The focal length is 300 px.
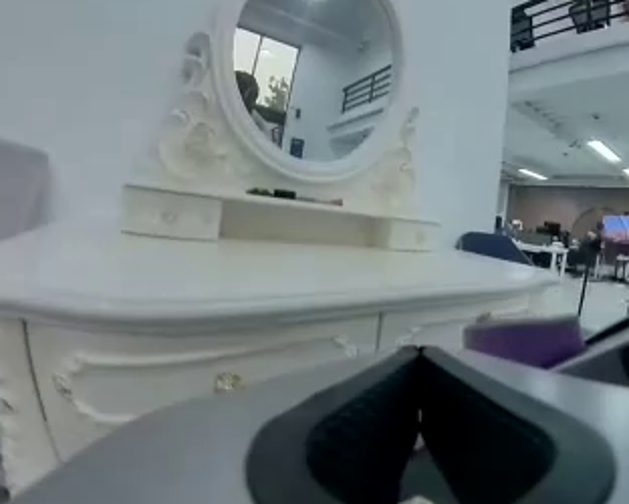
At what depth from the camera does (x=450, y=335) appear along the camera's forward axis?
458mm

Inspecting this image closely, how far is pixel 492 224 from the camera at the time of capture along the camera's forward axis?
1043 mm

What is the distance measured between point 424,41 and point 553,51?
8.387ft

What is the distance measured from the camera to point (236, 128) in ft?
2.114

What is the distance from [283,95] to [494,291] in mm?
648

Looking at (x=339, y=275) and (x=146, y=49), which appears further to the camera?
(x=146, y=49)

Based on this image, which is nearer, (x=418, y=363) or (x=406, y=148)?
(x=418, y=363)

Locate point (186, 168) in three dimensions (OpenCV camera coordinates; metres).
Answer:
(-0.272, -0.164, 0.632)

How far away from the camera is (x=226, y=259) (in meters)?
0.452

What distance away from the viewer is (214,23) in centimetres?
57.8

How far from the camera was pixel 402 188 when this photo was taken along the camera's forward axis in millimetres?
818

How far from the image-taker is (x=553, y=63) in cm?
195.1

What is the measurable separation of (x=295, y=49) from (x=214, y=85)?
239mm

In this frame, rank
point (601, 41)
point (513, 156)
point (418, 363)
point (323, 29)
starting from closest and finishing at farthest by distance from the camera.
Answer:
point (418, 363) → point (323, 29) → point (601, 41) → point (513, 156)

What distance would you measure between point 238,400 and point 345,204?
0.711 metres

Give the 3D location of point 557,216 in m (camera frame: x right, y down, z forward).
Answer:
(4.427, -0.516, 4.416)

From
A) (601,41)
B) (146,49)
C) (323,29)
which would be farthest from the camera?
(601,41)

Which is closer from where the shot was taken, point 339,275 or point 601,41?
point 339,275

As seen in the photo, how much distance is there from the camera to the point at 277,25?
2.142ft

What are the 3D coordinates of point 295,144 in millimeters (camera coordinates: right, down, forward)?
(-55, -261, 732)

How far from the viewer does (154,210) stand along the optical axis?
1.738ft

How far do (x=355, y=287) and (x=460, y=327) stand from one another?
216 millimetres

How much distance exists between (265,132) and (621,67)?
9.777ft
